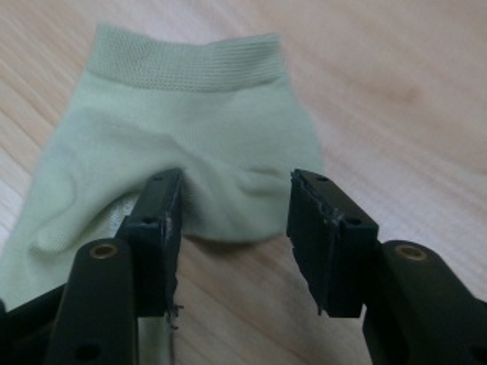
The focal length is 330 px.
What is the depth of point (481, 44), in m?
0.131
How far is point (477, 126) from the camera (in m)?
0.124
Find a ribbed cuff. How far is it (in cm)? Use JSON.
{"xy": [136, 60], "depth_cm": 12.6}
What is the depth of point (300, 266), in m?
0.088
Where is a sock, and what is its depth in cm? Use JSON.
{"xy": [189, 107], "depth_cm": 12.3}
